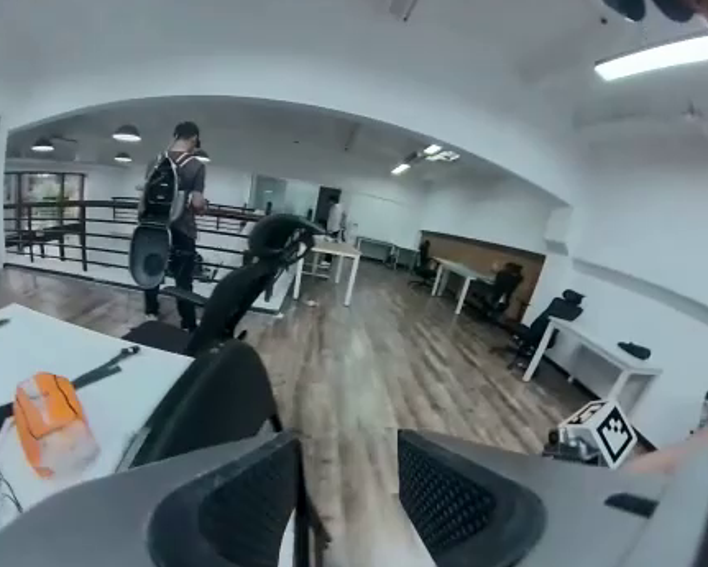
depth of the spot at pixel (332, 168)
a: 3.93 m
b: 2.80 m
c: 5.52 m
c: 5.52 m
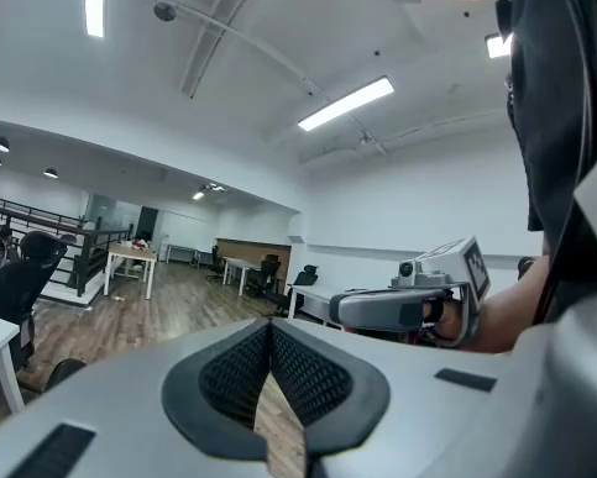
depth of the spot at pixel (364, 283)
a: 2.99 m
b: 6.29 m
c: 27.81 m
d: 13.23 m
a: 2.99 m
